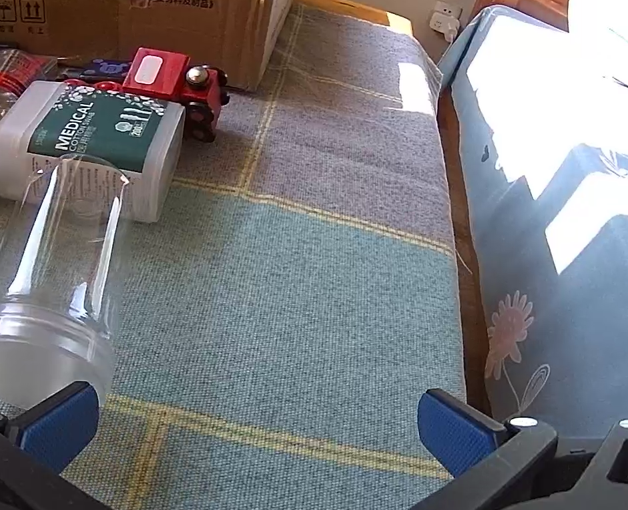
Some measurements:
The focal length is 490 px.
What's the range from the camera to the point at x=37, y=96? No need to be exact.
approx. 0.21 m
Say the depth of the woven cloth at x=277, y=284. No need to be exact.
approx. 0.23 m
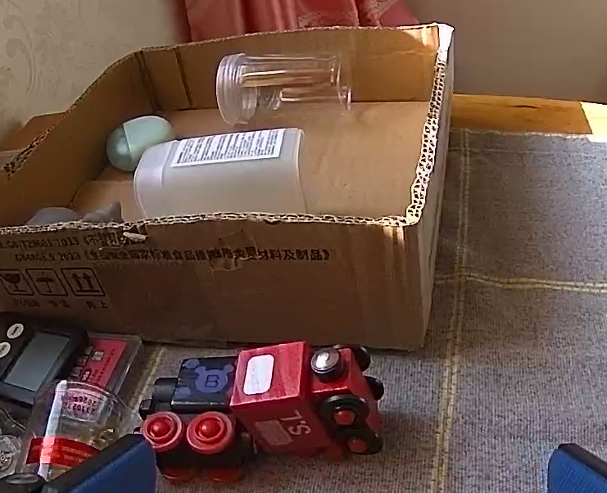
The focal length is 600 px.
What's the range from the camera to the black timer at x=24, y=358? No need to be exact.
approx. 0.30 m
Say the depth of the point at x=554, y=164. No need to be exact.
approx. 0.39 m
